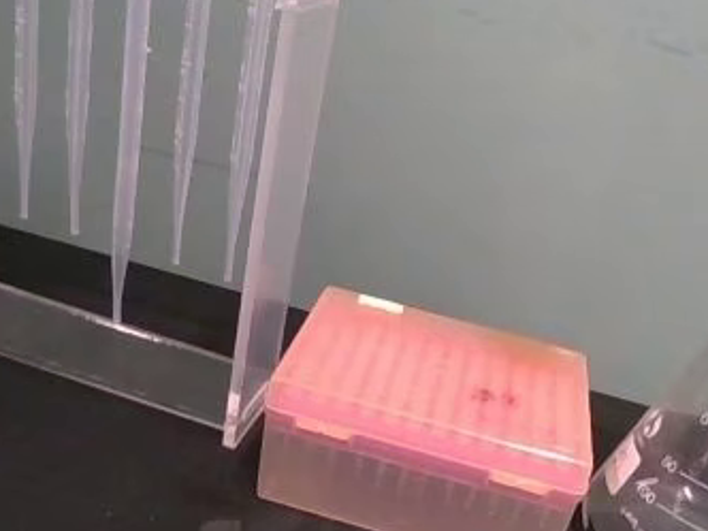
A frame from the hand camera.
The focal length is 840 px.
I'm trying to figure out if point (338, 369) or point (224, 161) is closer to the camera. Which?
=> point (338, 369)
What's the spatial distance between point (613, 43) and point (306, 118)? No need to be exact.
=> about 420mm
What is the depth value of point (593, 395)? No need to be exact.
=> about 434mm
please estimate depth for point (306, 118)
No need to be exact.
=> about 310mm
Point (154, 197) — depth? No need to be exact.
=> about 793mm
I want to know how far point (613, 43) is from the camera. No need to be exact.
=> about 649mm
